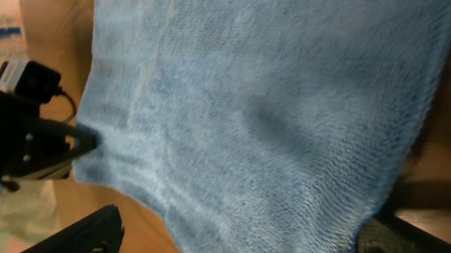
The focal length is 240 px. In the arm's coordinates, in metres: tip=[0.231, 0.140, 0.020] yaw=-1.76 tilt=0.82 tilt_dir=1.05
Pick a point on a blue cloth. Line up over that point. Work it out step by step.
Blue cloth: pixel (256, 99)
Spot straight below the gripper: (275, 196)
Error right in the picture ≈ -0.015 m
Error up in the picture ≈ 0.046 m
Picture right, in the arm's axes = (cos(yaw), sin(yaw)) = (cos(-1.76), sin(-1.76)) = (-0.188, -0.982)
Picture up, in the arm's axes = (-sin(yaw), cos(yaw)) = (0.982, -0.188)
Move = error right * picture right + error up * picture up = -0.015 * (-0.188, -0.982) + 0.046 * (0.982, -0.188) = (0.048, 0.006) m
Target = tip + move = (0.231, 0.140) + (0.048, 0.006) = (0.279, 0.146) m
Length of the move = sqrt(0.048^2 + 0.006^2) = 0.048 m
Already lined up (within 0.02 m)? 0.048 >= 0.02, so no
